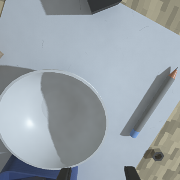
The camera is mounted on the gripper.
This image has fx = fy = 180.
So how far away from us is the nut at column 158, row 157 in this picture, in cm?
About 32.7 cm from the camera.
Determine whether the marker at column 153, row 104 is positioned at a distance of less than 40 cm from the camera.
Yes.
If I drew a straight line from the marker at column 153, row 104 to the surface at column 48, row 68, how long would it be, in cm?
About 17.2 cm, straight-line.
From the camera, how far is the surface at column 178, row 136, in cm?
Maybe 31.9 cm.
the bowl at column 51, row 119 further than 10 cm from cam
Yes.
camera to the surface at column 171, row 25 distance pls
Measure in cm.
I'd estimate 26.1 cm.
